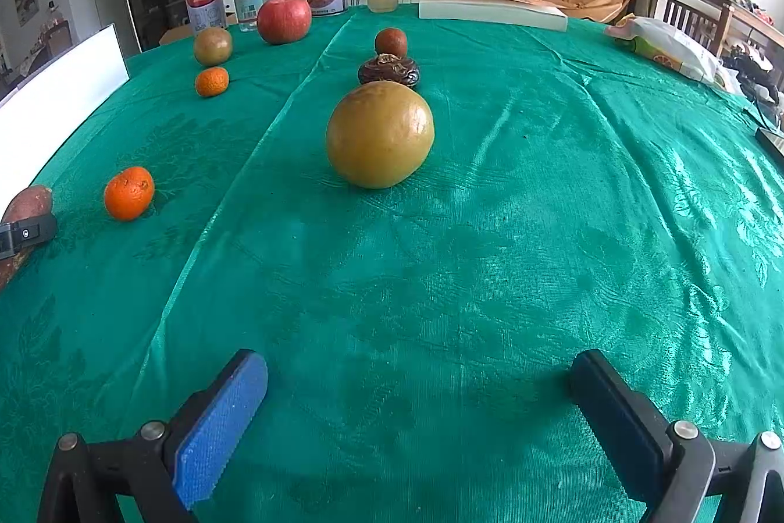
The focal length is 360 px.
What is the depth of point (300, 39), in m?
0.357
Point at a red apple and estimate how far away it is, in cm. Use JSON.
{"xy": [284, 18], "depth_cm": 32.0}
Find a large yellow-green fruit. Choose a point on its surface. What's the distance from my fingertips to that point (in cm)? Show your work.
Where the fingertips would meet: at (420, 348), depth ≈ 12.9 cm
Large yellow-green fruit: at (381, 128), depth ≈ 14.1 cm
Forward = object depth - fingertip depth = 14.1 - 12.9 = 1.2 cm
Right of the fingertips ≈ -1.6 cm
Down from the fingertips ≈ -8.6 cm
Total distance = √(forward² + right² + down²) = √(1.2² + (-1.6)² + (-8.6)²) = 8.8 cm
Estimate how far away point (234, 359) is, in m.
0.096
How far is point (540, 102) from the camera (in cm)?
23.7
